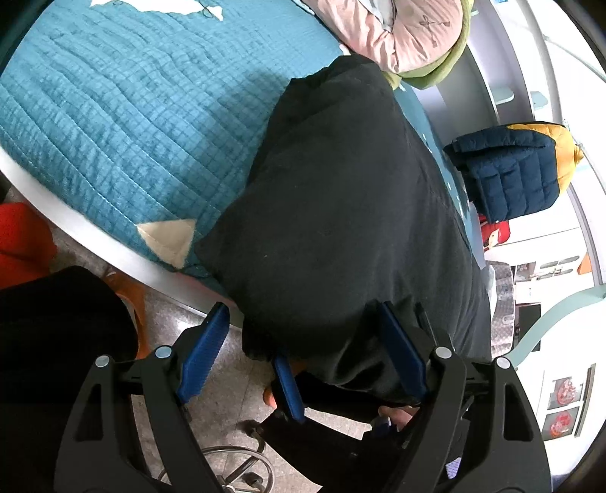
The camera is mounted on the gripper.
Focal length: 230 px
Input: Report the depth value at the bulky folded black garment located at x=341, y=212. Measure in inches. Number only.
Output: 4
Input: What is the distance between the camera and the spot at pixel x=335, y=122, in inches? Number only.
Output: 4
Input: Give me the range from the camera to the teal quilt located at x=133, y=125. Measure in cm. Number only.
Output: 9
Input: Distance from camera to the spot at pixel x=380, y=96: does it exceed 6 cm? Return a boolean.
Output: true
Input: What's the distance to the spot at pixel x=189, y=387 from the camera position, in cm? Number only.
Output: 6
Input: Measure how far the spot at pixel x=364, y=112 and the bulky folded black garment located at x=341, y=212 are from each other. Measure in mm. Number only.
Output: 65
